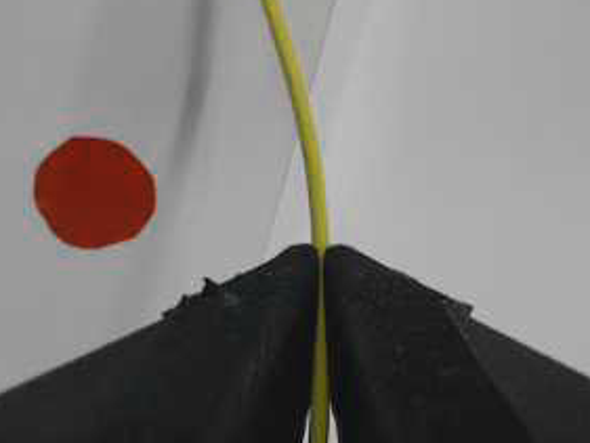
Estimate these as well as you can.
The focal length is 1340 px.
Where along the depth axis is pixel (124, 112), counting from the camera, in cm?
roughly 19.0 centimeters
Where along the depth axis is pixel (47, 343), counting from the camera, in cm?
roughly 19.4 centimeters
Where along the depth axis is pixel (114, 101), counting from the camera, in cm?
roughly 18.9 centimeters
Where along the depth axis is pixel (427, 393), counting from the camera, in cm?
roughly 9.9 centimeters
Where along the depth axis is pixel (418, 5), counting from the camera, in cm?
roughly 21.0 centimeters
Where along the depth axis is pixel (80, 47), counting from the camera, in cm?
roughly 18.8 centimeters
